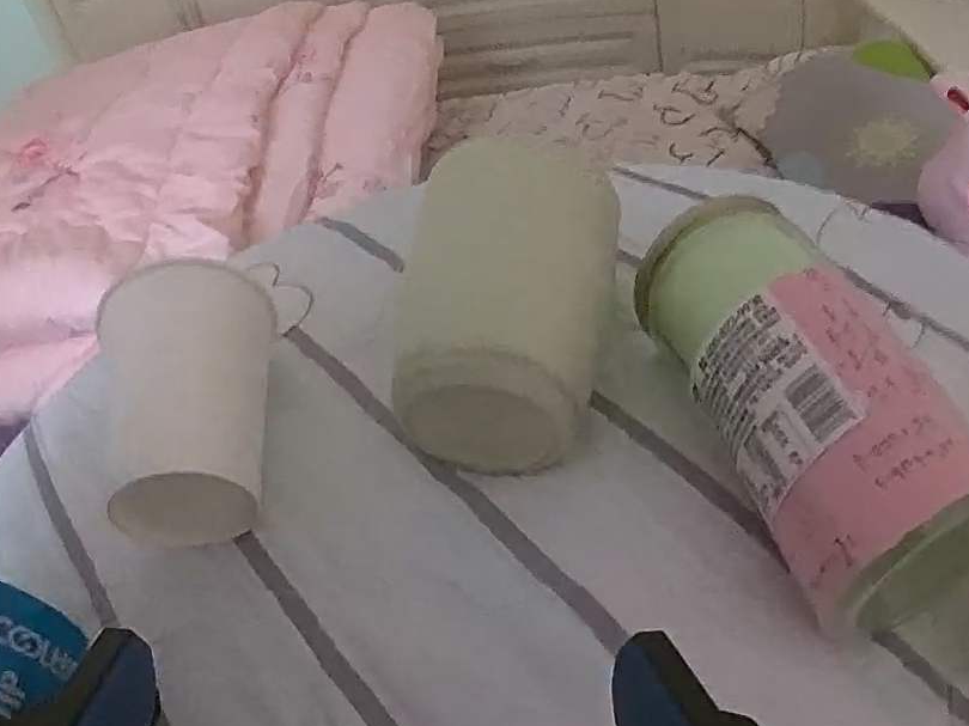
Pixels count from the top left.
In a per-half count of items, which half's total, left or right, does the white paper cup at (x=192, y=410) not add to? Right.
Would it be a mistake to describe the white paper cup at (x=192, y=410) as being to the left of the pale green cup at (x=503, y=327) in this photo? No.
